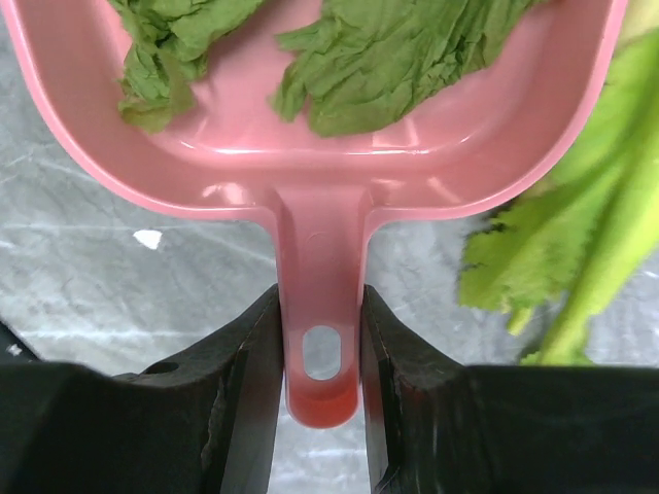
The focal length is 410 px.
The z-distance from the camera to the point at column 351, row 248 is 12.3 cm.
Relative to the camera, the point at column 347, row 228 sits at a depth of 12.1 cm.
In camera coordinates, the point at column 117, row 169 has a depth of 10.8 cm.
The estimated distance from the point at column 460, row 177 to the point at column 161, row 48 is 9.1 cm.
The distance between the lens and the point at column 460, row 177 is 12.3 cm.
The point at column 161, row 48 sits 10.6 cm from the camera.
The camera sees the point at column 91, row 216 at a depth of 14.3 cm.
